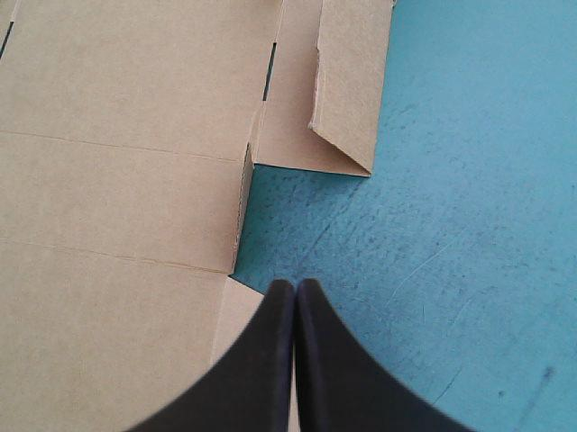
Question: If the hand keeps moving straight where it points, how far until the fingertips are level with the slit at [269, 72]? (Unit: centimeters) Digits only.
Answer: 32.6

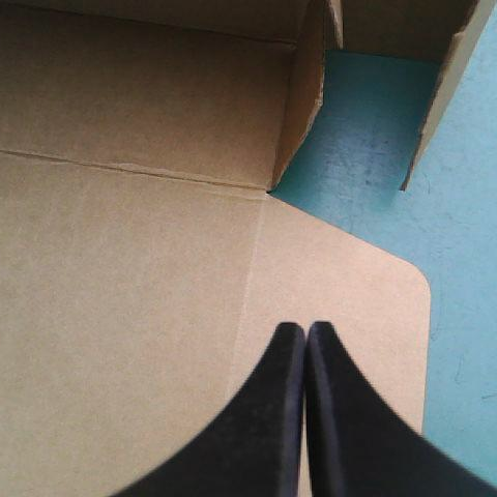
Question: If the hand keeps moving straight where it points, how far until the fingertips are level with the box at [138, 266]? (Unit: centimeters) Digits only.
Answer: 14.6

